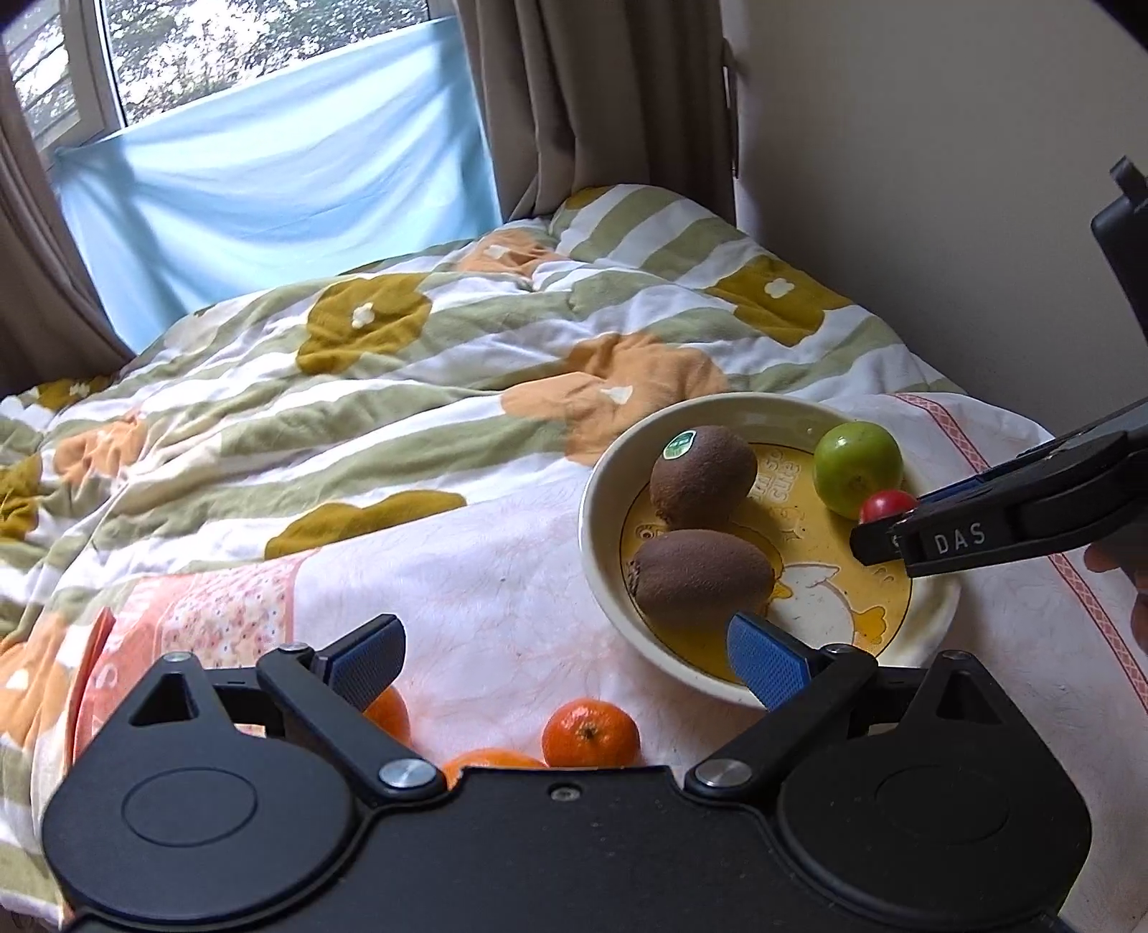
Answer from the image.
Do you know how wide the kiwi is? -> My estimate is 1.9 inches.
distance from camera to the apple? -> The camera is 9.8 inches from the apple.
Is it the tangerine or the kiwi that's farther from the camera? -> It's the kiwi.
